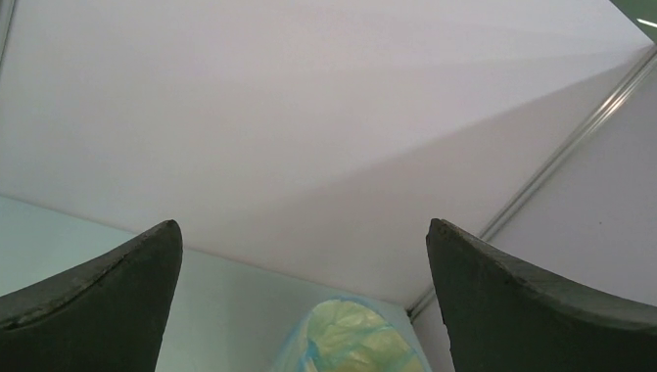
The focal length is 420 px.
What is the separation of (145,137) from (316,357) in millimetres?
532

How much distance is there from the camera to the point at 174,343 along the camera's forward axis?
2.575 feet

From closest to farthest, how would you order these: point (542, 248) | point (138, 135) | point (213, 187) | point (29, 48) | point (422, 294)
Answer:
1. point (29, 48)
2. point (138, 135)
3. point (213, 187)
4. point (542, 248)
5. point (422, 294)

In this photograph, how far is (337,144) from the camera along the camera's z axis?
0.934 meters

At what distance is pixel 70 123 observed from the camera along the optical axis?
2.515ft

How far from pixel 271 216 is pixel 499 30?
0.637 metres

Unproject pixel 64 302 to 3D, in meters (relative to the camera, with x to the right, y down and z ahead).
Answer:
(-0.050, 0.022, 0.077)

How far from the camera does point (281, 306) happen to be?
1021 millimetres

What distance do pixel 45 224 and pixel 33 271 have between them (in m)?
0.123

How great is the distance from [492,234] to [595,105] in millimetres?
415

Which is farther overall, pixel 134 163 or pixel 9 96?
pixel 134 163

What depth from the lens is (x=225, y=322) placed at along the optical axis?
2.917 ft

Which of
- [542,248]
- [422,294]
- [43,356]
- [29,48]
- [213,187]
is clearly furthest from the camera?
[422,294]

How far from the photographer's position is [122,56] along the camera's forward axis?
2.369ft

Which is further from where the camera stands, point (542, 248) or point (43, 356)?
point (542, 248)

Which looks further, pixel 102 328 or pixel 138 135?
pixel 138 135

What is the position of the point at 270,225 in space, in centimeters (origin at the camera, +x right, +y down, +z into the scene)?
(-14.3, 9.6, 102.2)

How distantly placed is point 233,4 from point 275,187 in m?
0.406

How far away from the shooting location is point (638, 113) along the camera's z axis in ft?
3.229

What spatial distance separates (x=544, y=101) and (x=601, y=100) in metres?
0.161

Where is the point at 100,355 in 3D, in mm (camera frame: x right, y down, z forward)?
(-50, 37, 90)

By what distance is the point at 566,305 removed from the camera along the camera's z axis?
0.255ft

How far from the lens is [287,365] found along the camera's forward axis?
2.083 feet
